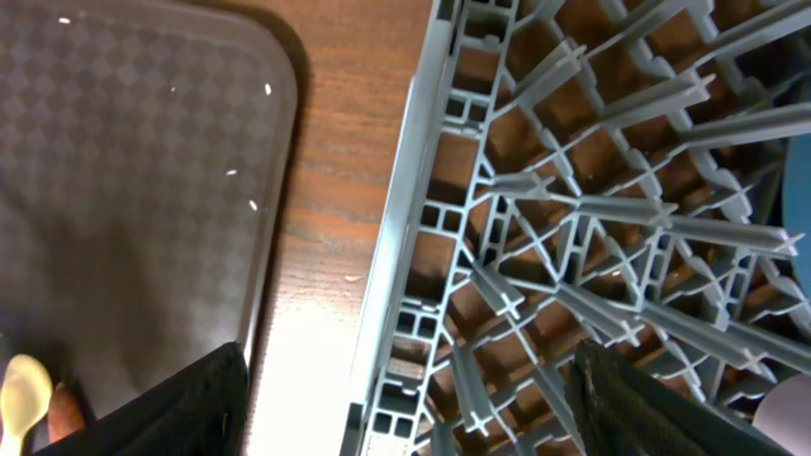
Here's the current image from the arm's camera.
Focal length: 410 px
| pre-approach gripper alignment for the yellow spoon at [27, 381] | Left: 24.8 cm and down: 13.4 cm. |
